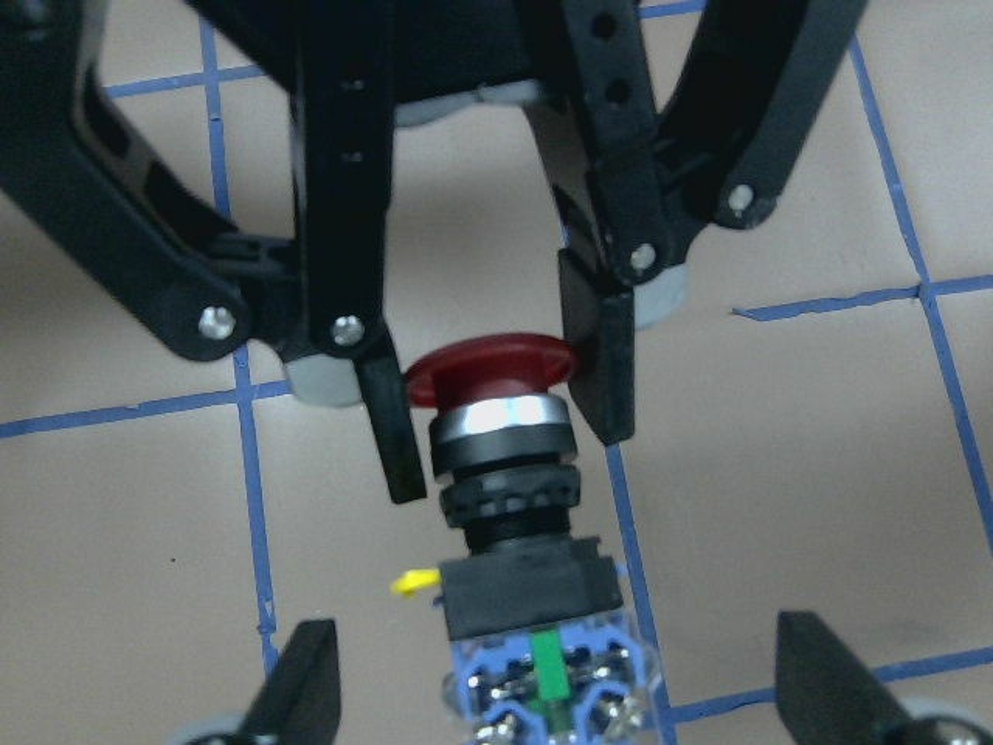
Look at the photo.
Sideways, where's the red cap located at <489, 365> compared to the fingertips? left 0.014m
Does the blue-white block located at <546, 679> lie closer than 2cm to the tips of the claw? nope
